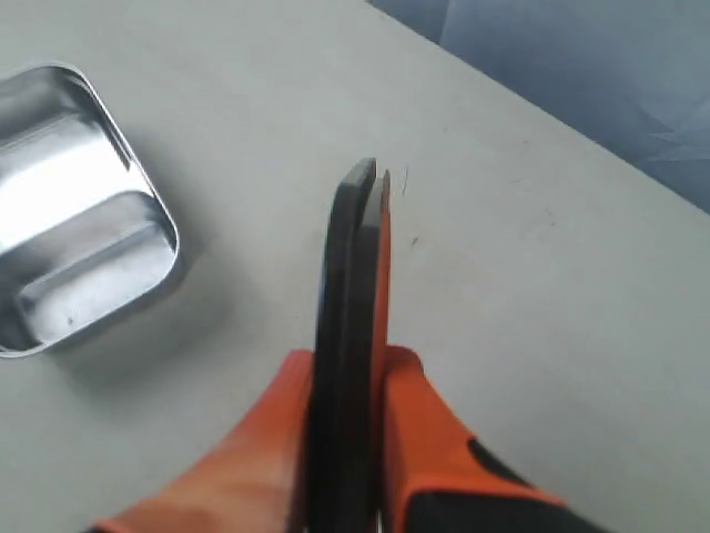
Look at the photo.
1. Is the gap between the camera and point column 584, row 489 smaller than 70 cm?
Yes.
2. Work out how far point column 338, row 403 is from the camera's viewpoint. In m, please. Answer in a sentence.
In camera coordinates, point column 338, row 403 has a depth of 0.087 m.
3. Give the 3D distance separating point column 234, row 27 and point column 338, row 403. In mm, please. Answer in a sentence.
A string stretched from point column 234, row 27 to point column 338, row 403 would measure 518 mm.
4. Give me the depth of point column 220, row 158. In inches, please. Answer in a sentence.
Point column 220, row 158 is at a depth of 19.1 in.
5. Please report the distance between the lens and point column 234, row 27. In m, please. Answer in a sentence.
Point column 234, row 27 has a depth from the camera of 0.534 m.
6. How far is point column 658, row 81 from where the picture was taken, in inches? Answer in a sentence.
In this image, the depth of point column 658, row 81 is roughly 18.5 in.
